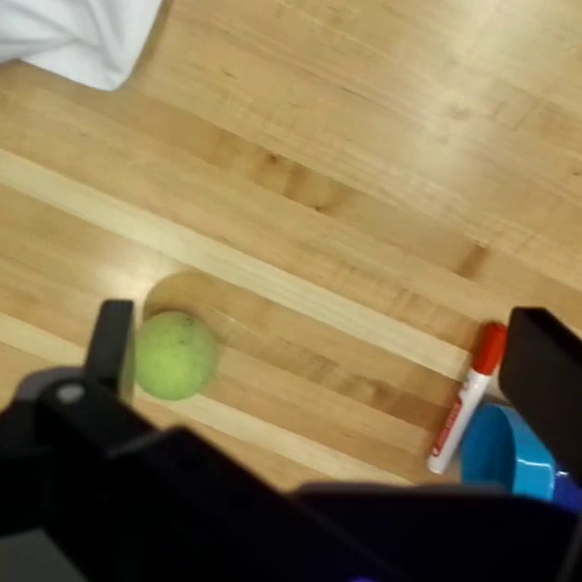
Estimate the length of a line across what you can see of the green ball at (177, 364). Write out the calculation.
Physical span ≈ 6.4 cm
Endpoints: (177, 310), (177, 401)
Apparent span = 401 − 310 = 91 px
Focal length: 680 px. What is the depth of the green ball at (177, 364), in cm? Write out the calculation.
Distance = focal length × physical span ÷ apparent span = 680 × 6.4 ÷ 91 = 47.8 cm
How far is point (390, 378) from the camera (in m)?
0.533
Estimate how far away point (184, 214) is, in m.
0.487
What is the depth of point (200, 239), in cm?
49.4
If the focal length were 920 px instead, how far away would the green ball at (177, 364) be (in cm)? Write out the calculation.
Distance = focal length × physical span ÷ apparent span = 920 × 6.4 ÷ 91 = 64.7 cm
